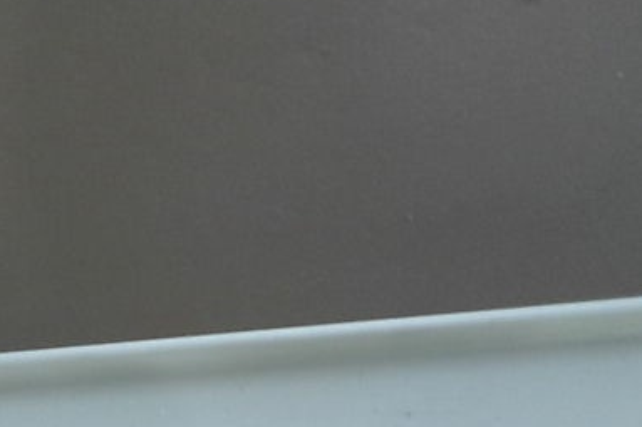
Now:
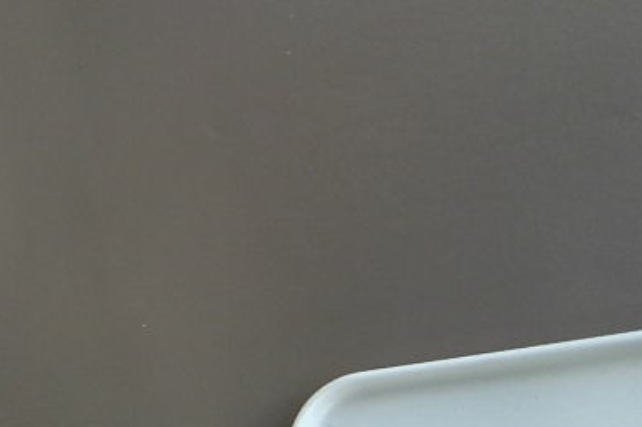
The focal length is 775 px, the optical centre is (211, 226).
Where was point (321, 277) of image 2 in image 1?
out of view
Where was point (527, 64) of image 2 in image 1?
out of view
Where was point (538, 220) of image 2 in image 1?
[194, 174]
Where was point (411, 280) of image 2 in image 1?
[29, 243]
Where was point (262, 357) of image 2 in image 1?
out of view
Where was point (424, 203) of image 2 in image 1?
[59, 141]
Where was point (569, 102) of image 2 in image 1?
[249, 23]
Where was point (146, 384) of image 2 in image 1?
out of view
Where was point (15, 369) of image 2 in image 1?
out of view
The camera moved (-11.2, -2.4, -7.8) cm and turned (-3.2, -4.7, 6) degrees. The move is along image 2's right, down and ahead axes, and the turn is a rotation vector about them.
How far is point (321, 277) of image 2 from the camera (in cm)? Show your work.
In image 1: out of view, so can't triangulate
Depth ≈ 31.5 cm
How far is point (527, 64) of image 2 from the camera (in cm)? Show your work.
In image 1: out of view, so can't triangulate
Depth ≈ 29.5 cm
